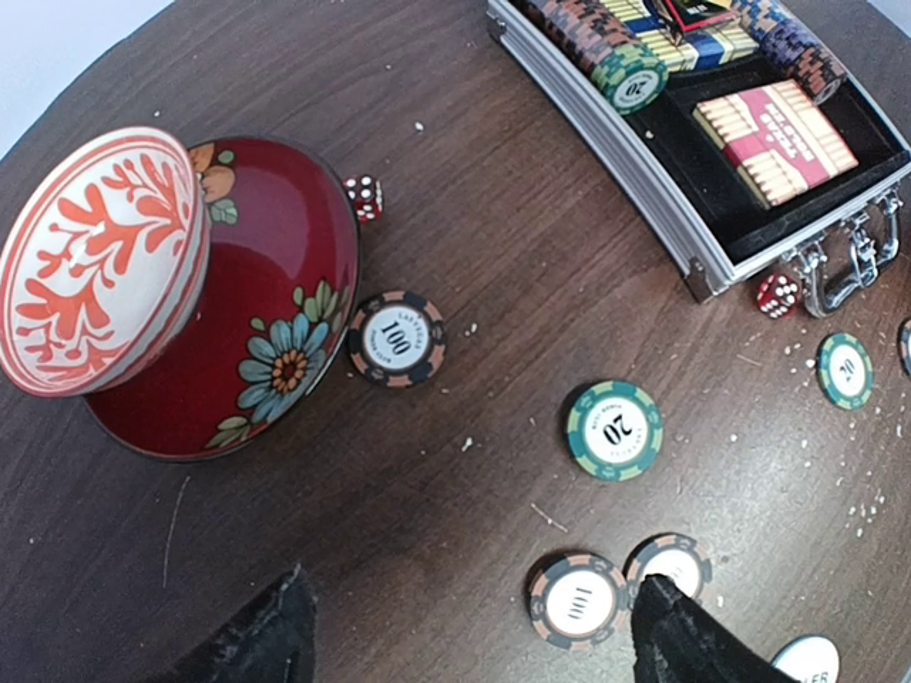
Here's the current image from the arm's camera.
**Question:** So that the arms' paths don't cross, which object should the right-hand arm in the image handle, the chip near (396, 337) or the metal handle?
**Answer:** The metal handle.

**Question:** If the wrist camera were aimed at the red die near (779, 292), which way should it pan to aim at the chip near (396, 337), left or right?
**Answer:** Left.

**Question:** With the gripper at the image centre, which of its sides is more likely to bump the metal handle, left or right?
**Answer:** Right.

